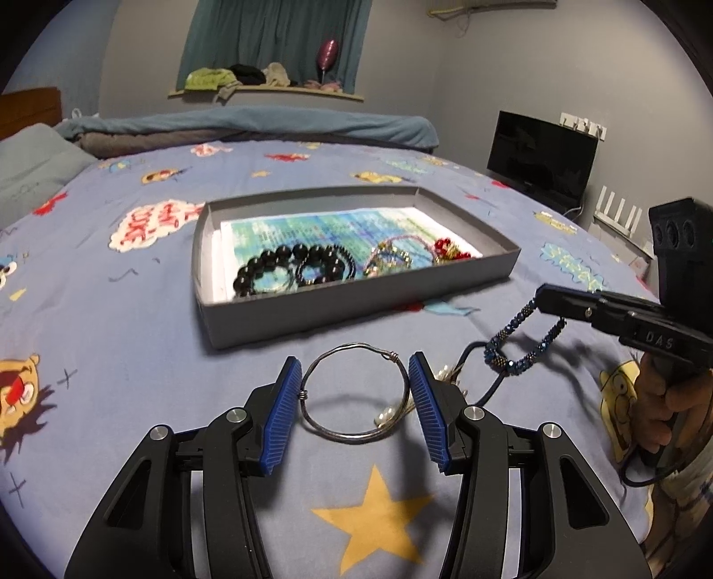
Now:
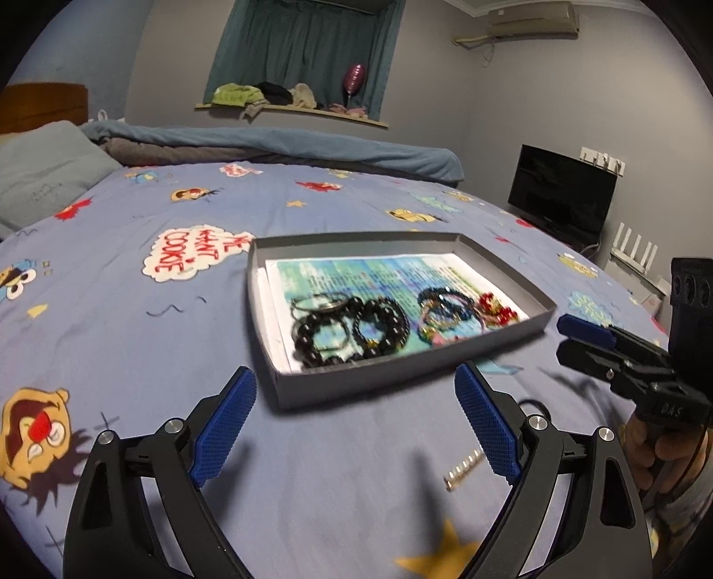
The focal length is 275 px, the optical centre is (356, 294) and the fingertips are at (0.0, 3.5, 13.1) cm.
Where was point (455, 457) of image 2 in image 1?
[388, 395]
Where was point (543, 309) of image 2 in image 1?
[503, 251]
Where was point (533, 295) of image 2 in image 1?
[495, 241]
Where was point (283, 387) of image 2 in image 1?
[210, 321]
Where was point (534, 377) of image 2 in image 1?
[492, 317]
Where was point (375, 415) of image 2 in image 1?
[305, 351]
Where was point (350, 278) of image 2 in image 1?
[300, 231]
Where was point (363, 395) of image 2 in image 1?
[296, 334]
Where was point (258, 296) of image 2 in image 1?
[204, 249]
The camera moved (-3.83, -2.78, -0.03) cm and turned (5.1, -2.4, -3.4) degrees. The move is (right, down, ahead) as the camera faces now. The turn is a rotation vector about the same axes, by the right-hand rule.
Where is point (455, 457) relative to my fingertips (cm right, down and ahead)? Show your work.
In image 1: (388, 395)
Lens distortion: too large to triangulate
Depth ≈ 13.4 cm
Right of the camera ≈ 5.8 cm
Down from the camera ≈ 9.6 cm
Offset = (right, down, depth) - fingertips = (5.8, 9.6, 13.4) - (0.0, 3.5, 13.1) = (5.8, 6.1, 0.3) cm
Between the fingers? no
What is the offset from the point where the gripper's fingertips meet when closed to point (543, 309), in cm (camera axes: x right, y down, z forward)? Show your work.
In image 1: (503, 251)
Lens distortion: too large to triangulate
Depth ≈ 26.1 cm
Right of the camera ≈ 21.4 cm
Down from the camera ≈ 1.7 cm
Offset = (right, down, depth) - fingertips = (21.4, 1.7, 26.1) - (0.0, 3.5, 13.1) = (21.4, -1.8, 13.0) cm
Between the fingers? no
